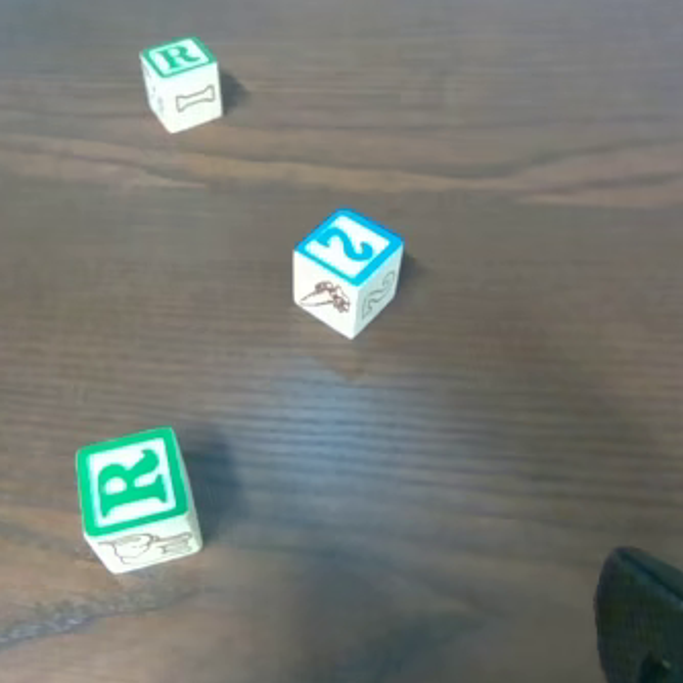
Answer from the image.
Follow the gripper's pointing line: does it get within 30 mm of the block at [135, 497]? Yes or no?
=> No
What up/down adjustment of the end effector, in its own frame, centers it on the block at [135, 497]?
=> 42 mm down
